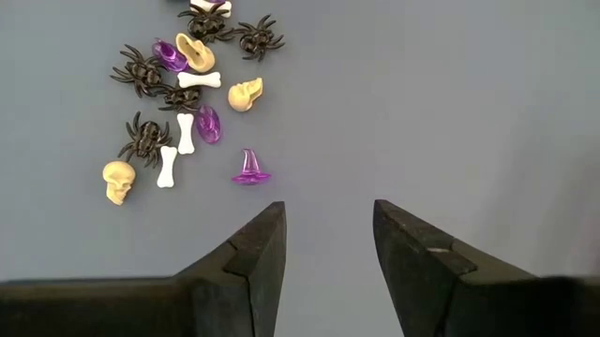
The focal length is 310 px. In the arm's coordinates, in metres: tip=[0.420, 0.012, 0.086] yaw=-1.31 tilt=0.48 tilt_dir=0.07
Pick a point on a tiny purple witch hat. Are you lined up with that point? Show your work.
Tiny purple witch hat: pixel (250, 177)
Spot straight below the gripper: (302, 214)
Gap right in the image ~ -0.033 m
Gap up in the image ~ 0.023 m
Image right, in the arm's axes = (cos(yaw), sin(yaw)) = (cos(-1.31), sin(-1.31)) = (0.258, -0.966)
Image up, in the arm's axes = (-sin(yaw), cos(yaw)) = (0.966, 0.258)
Move = gap right * image right + gap up * image up = -0.033 * (0.258, -0.966) + 0.023 * (0.966, 0.258) = (0.014, 0.038) m
New position = tip + move = (0.420, 0.012) + (0.014, 0.038) = (0.434, 0.050) m
Length of the move = sqrt(0.014**2 + 0.038**2) = 0.040 m
Lined up (within 0.02 m)? 0.040 >= 0.02, so no
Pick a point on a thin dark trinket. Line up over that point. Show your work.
Thin dark trinket: pixel (151, 139)
Spot straight below the gripper: (302, 214)
Gap right in the image ~ -0.092 m
Gap up in the image ~ 0.045 m
Image right, in the arm's axes = (cos(yaw), sin(yaw)) = (cos(-1.31), sin(-1.31)) = (0.258, -0.966)
Image up, in the arm's axes = (-sin(yaw), cos(yaw)) = (0.966, 0.258)
Move = gap right * image right + gap up * image up = -0.092 * (0.258, -0.966) + 0.045 * (0.966, 0.258) = (0.020, 0.100) m
New position = tip + move = (0.420, 0.012) + (0.020, 0.100) = (0.440, 0.112) m
Length of the move = sqrt(0.020**2 + 0.100**2) = 0.102 m
Lined up before the move (within 0.02 m)? 0.102 >= 0.02, so no
